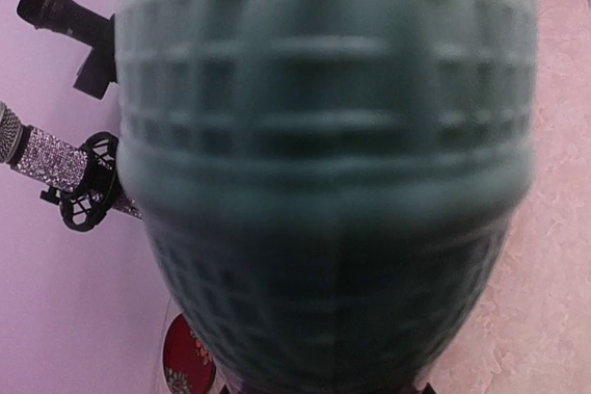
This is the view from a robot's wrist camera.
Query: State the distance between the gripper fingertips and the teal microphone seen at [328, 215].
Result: 69 mm
